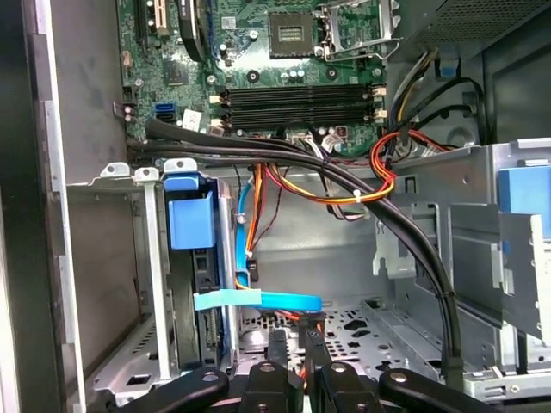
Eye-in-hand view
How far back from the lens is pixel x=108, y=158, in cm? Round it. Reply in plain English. The camera is separated from pixel x=108, y=158 by 28 cm.
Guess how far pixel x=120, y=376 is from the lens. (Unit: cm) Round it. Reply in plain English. Pixel x=120, y=376 sits 20 cm from the camera.
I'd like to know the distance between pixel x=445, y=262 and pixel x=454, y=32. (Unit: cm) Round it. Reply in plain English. The 3D distance between pixel x=445, y=262 and pixel x=454, y=32 comes to 19 cm.
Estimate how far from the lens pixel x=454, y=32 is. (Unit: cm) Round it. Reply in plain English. The camera sees pixel x=454, y=32 at a depth of 28 cm.
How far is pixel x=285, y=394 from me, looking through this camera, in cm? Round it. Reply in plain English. The range from the camera to pixel x=285, y=394 is 9 cm.
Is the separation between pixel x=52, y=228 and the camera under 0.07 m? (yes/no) No
